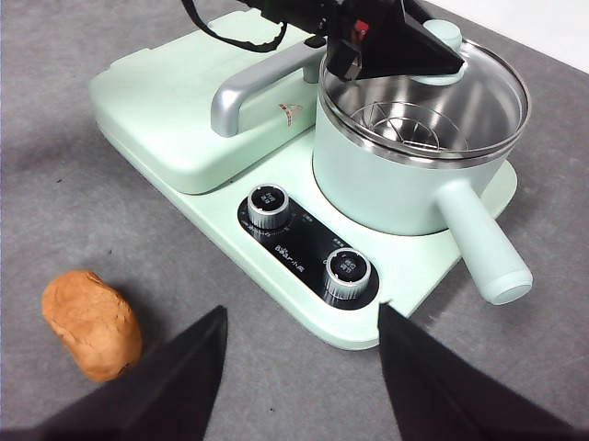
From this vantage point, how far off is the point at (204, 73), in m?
0.401 meters.
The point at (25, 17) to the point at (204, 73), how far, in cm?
41.5 centimeters.
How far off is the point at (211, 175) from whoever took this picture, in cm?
34.4 centimeters.
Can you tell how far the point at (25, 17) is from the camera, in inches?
24.2 inches.
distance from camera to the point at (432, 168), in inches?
10.8 inches.
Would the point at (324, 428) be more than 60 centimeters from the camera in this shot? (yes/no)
No.
